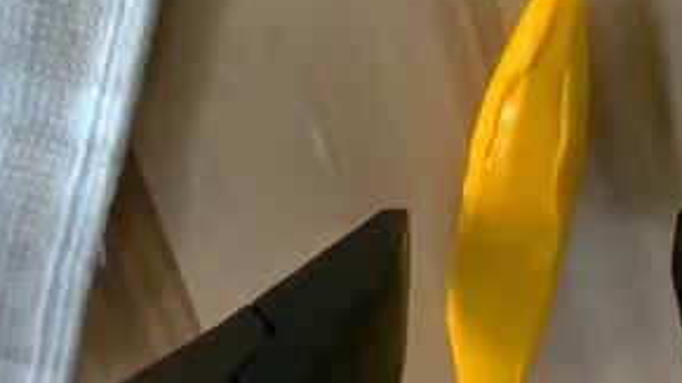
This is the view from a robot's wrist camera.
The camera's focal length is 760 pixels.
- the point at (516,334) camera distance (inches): 4
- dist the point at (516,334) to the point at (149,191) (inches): 2
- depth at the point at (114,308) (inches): 5
